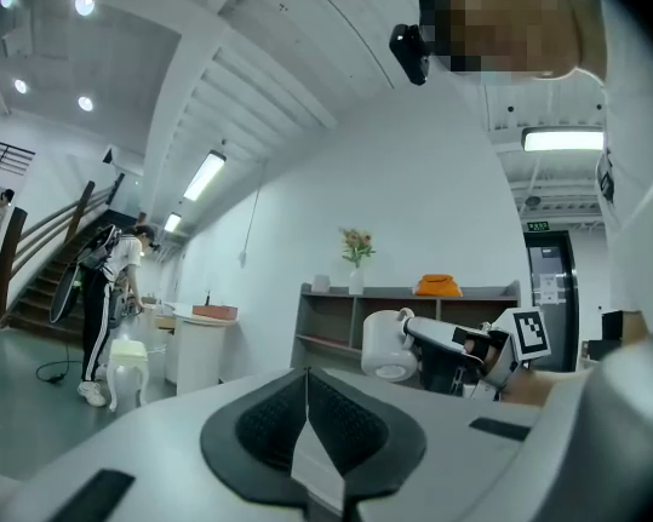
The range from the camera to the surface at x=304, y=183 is 1.4 meters.
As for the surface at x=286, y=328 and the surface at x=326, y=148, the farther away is the surface at x=326, y=148.
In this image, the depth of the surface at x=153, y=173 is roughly 1.9 meters.
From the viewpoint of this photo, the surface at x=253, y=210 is 1.9 meters away.
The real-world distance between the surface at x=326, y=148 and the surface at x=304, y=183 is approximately 0.4 meters.
